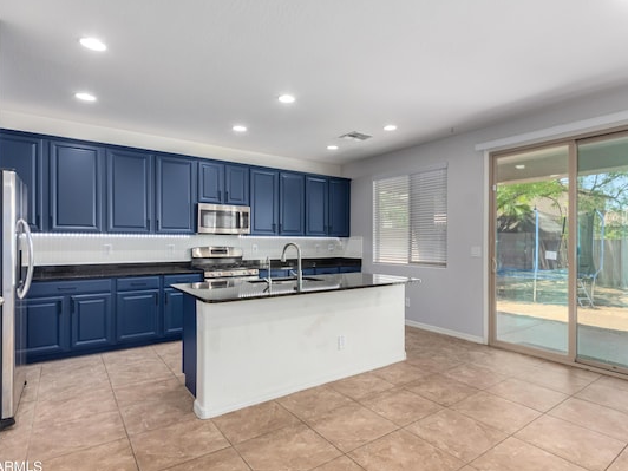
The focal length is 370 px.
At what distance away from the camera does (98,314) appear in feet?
13.9

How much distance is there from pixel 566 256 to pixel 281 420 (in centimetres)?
327

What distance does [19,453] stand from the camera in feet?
7.59

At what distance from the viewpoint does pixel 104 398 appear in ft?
10.1

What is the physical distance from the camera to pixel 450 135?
4830 millimetres

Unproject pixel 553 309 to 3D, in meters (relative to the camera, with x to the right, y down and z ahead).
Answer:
(2.59, 0.80, 3.90)

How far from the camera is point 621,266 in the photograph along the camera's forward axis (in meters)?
3.40

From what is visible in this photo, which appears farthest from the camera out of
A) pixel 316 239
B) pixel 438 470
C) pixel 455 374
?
pixel 316 239

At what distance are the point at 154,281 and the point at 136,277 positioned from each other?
20 cm

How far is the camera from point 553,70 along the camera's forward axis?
2.92m

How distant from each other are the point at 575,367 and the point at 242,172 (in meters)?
4.72

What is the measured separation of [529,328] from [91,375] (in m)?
4.55

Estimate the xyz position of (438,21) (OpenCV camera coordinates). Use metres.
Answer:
(0.78, -1.34, 2.31)

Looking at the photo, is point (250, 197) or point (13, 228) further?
point (250, 197)

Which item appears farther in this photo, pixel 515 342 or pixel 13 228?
pixel 515 342

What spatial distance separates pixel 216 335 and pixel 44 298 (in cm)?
234

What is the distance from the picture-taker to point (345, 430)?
250 cm

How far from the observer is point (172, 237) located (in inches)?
207

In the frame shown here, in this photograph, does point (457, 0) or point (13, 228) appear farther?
point (13, 228)

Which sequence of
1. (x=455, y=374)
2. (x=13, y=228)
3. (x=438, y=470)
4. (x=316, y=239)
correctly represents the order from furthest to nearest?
(x=316, y=239)
(x=455, y=374)
(x=13, y=228)
(x=438, y=470)

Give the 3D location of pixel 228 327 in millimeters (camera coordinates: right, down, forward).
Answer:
(-633, 688, 2836)

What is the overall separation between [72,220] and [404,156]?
14.4 feet

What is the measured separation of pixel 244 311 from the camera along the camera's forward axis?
290 centimetres
